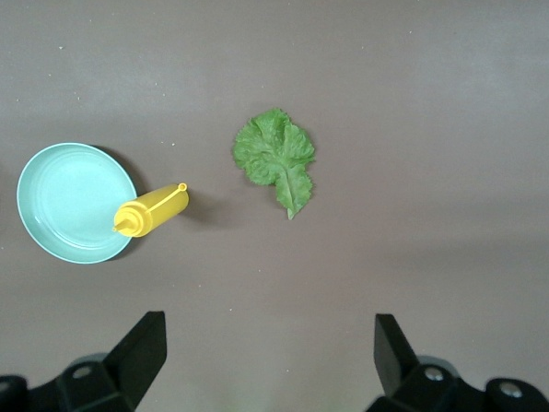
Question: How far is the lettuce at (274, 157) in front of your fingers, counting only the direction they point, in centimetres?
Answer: 39.5 centimetres.

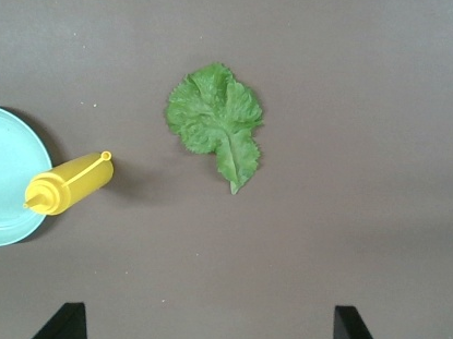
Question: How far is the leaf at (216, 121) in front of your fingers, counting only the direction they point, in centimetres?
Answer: 39.5 centimetres.

